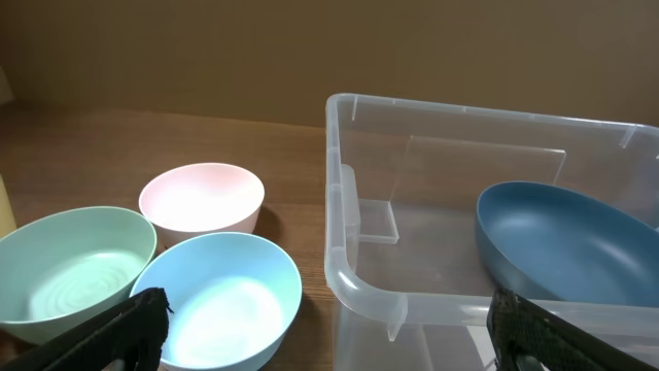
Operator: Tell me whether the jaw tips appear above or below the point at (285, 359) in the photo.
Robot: above
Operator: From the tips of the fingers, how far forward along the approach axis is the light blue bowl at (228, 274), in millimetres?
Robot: about 162 mm
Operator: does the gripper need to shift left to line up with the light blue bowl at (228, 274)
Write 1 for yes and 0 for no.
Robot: 1
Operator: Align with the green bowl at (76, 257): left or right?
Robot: left
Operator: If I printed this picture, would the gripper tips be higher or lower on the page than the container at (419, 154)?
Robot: lower
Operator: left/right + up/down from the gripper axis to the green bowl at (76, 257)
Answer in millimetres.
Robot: 228 mm left, 116 mm down
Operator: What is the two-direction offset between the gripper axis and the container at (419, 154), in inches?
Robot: 4 in right, 3 in down
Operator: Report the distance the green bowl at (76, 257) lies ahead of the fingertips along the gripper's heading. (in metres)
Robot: about 0.17 m
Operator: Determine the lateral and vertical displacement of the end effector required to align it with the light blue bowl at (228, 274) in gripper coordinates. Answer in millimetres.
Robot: 91 mm left, 129 mm down
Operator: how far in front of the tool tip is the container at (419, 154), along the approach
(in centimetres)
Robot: about 30 cm
